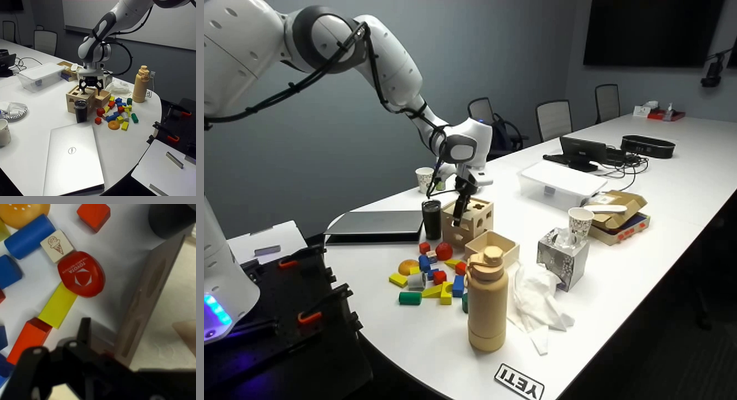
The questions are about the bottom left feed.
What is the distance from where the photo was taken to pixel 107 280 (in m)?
0.27

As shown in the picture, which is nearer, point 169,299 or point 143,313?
point 169,299

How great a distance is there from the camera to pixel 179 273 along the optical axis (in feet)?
0.45

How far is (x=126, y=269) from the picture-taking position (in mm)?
266

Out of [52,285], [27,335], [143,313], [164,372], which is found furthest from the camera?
[52,285]

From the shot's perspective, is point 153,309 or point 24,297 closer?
point 153,309

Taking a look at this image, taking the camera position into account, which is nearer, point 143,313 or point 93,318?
point 143,313

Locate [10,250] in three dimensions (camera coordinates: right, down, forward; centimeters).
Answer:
(-10.4, -6.2, 24.4)

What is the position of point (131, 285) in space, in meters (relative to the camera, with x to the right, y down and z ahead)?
(0.045, -0.022, 0.268)

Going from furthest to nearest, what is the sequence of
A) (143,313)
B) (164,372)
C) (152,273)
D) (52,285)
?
(52,285)
(152,273)
(143,313)
(164,372)

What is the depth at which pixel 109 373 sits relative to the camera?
8.5 cm

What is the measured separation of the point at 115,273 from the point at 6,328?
0.17 m

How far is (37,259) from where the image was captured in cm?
26.9

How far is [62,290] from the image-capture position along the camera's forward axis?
26.2 centimetres

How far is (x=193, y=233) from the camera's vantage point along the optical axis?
0.415 ft

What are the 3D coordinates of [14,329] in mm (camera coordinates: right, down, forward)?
(-116, 39, 283)

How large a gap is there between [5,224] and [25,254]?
5.1 cm

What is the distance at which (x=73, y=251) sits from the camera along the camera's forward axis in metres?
0.24

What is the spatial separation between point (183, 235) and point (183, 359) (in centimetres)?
9.0

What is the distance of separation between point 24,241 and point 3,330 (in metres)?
0.12

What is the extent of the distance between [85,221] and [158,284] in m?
0.14

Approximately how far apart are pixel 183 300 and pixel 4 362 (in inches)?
9.74

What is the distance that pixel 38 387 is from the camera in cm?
9.1
